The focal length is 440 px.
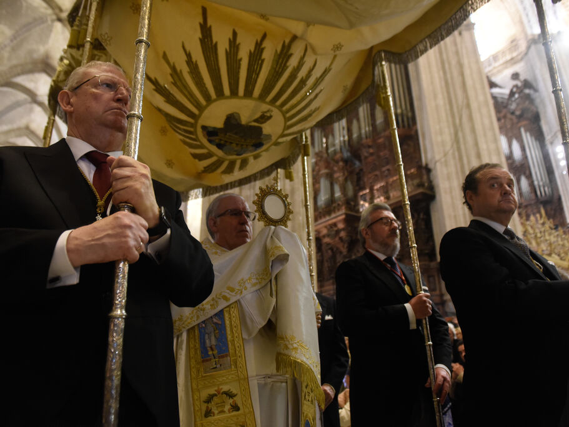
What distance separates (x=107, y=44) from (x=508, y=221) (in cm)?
253

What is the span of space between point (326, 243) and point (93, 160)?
10.5 m

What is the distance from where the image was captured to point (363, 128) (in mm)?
12530

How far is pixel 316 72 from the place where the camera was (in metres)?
2.73

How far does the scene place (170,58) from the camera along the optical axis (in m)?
2.63

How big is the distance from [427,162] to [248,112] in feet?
24.7

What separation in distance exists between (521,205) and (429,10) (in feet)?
30.0

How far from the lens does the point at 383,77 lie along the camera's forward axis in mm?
3085

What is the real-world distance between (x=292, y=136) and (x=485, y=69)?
12.4 m

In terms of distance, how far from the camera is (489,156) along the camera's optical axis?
804 cm

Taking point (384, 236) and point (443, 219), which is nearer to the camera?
point (384, 236)

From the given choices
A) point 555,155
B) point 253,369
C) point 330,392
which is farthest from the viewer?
point 555,155

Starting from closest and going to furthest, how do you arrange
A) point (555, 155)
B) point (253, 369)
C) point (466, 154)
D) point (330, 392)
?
point (253, 369) < point (330, 392) < point (466, 154) < point (555, 155)

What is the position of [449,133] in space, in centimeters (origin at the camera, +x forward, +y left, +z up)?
(895, -335, 163)

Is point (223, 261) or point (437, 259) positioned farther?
point (437, 259)

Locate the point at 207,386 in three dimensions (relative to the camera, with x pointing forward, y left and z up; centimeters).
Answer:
(199, 35, -78)

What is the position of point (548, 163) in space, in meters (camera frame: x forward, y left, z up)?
(11.07, -6.63, 1.26)

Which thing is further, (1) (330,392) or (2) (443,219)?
(2) (443,219)

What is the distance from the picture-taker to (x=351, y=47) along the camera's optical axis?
2.53 meters

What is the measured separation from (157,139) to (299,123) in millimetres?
1163

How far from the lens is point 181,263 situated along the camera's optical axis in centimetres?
111

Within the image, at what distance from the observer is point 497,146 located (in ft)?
26.4

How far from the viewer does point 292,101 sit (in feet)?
9.33
